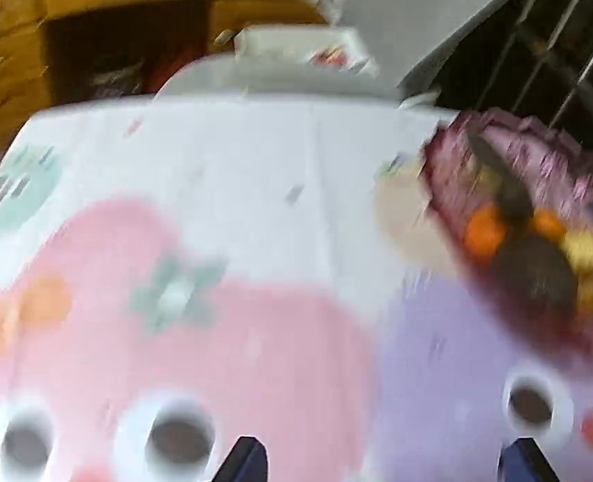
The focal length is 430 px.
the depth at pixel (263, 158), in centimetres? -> Approx. 40.0 cm
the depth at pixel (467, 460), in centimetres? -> Approx. 23.3 cm
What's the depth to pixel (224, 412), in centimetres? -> Approx. 24.6 cm
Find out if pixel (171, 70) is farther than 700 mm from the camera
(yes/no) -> Yes
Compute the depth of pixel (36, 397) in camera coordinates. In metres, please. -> Approx. 0.238 m
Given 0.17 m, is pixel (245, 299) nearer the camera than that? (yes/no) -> No
